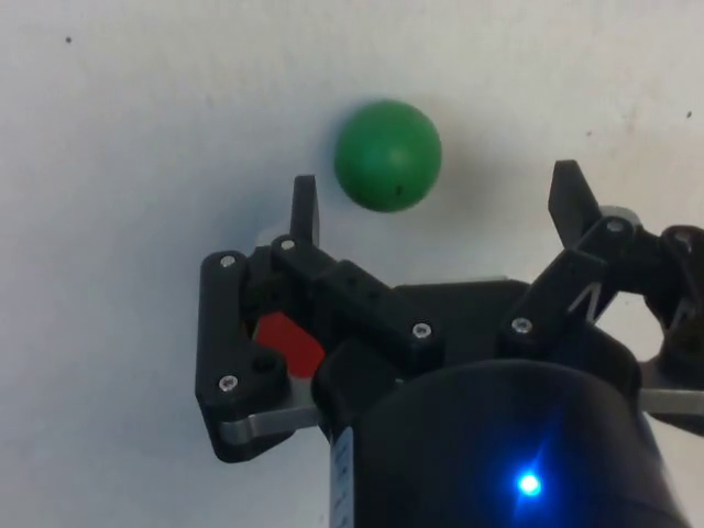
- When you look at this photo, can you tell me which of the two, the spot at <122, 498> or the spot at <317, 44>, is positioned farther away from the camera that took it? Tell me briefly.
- the spot at <122, 498>
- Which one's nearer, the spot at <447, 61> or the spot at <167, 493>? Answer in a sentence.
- It's the spot at <447, 61>.
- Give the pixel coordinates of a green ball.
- <387, 154>
